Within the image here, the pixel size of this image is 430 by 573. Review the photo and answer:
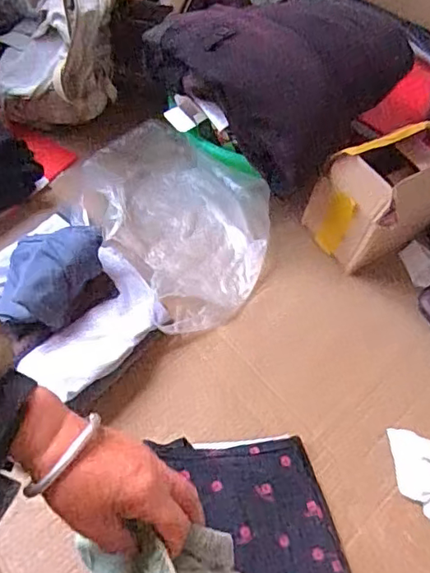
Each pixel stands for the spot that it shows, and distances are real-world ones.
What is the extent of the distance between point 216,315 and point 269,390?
0.148 meters

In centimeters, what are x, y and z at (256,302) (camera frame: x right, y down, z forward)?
(7.0, 2.7, 96.6)

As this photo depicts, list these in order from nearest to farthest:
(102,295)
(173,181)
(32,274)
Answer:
(32,274) → (102,295) → (173,181)

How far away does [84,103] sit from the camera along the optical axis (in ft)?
3.512

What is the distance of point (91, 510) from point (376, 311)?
0.720 m

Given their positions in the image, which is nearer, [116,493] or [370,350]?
[116,493]

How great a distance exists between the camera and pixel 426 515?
83.5 centimetres

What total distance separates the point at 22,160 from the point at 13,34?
340 millimetres

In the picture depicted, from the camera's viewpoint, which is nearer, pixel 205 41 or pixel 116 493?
pixel 116 493

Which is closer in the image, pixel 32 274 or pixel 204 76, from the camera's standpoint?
pixel 32 274

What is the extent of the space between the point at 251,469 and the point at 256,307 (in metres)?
0.266

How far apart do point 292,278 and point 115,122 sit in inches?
19.10

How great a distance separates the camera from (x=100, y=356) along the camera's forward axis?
82.5 centimetres

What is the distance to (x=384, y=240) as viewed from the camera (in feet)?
3.279

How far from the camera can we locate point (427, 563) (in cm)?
80.8

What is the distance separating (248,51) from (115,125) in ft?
1.151

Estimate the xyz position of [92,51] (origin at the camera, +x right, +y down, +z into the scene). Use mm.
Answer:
(-234, -449, 994)

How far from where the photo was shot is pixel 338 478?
86.0 cm

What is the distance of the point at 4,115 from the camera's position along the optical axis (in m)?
1.114

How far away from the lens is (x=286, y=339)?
3.109 feet

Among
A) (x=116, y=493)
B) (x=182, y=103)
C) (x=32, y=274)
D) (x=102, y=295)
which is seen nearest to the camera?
(x=116, y=493)

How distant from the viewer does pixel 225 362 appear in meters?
0.918

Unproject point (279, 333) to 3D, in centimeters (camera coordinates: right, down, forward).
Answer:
(10.7, 7.7, 95.0)
